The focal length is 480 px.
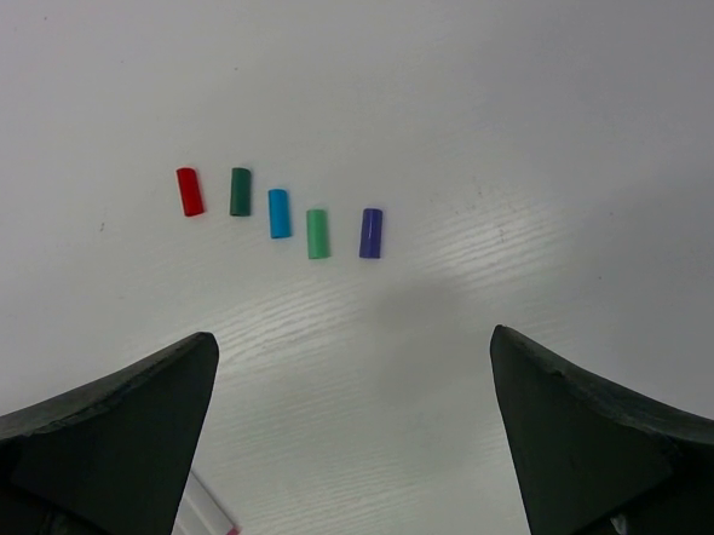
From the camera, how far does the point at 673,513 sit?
0.060m

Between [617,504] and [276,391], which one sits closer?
[617,504]

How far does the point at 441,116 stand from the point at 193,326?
20.9cm

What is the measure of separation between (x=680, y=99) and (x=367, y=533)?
323mm

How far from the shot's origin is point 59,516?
75mm

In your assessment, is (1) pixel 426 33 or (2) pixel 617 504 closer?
(2) pixel 617 504

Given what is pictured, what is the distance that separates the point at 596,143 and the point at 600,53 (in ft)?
0.178

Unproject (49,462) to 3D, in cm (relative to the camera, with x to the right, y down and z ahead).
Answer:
(-4.7, 3.0, 7.3)

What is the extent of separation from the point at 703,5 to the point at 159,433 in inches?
14.00

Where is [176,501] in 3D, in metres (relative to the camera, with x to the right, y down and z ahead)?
(-0.045, 0.059, 0.119)

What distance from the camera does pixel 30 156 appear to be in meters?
0.342

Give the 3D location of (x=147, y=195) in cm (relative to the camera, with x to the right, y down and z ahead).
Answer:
(-14.2, -4.9, 32.6)

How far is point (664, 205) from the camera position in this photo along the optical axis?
0.275 m

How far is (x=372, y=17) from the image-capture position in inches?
12.09

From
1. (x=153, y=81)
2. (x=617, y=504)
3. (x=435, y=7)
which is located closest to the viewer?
(x=617, y=504)

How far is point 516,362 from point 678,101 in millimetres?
246

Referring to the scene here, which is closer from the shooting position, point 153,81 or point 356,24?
point 356,24

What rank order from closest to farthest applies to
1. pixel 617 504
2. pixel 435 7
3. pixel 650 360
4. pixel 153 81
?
pixel 617 504 → pixel 650 360 → pixel 435 7 → pixel 153 81

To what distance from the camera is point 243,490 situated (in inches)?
12.07

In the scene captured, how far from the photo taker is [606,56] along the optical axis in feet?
0.929

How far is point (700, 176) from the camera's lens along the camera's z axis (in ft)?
0.894

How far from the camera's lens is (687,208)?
27.3 cm

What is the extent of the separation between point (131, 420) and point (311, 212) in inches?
8.51
